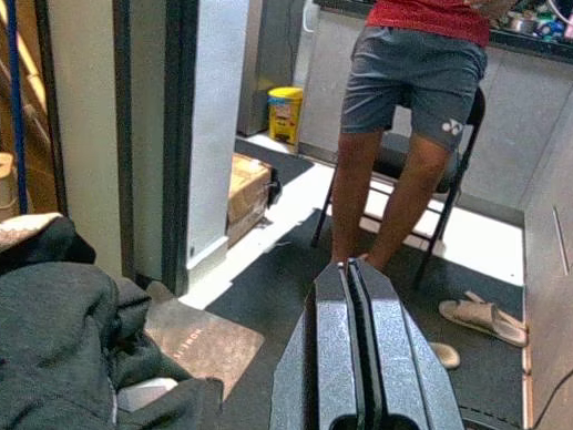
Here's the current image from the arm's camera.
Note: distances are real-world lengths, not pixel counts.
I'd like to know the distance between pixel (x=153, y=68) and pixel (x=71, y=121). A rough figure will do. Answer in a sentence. A string stretched from pixel (x=153, y=68) to pixel (x=71, y=121) would measure 8 in.
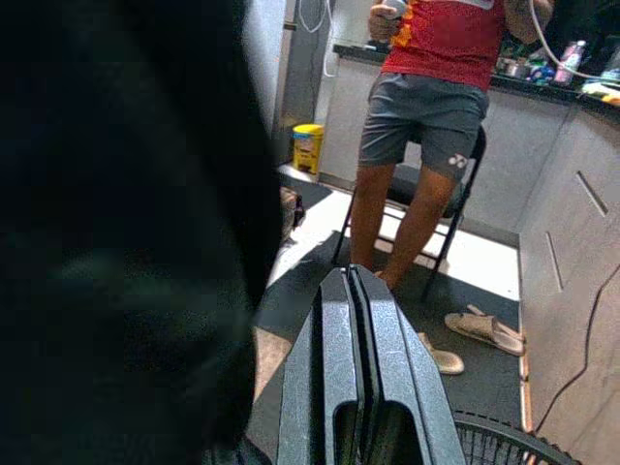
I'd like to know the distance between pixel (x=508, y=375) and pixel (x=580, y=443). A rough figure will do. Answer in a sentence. A string stretched from pixel (x=508, y=375) to pixel (x=580, y=443) would measure 16 in.
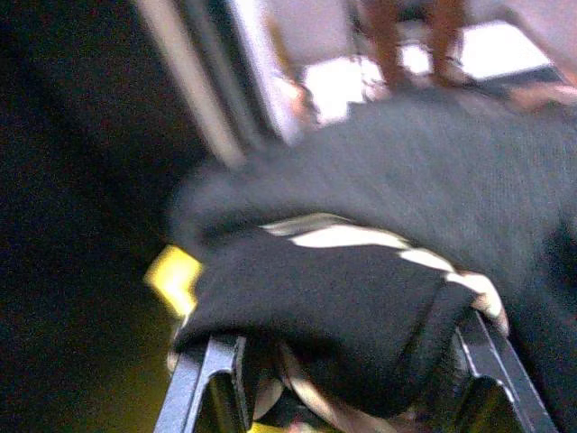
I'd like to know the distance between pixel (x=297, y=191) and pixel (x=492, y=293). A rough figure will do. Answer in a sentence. A string stretched from pixel (x=297, y=191) to pixel (x=492, y=293) would measure 2 in.
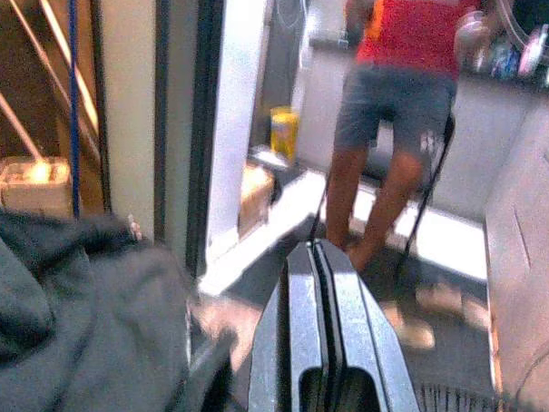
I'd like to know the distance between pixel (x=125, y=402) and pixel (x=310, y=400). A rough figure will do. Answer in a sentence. A string stretched from pixel (x=125, y=402) to pixel (x=310, y=400) would measure 9 in.
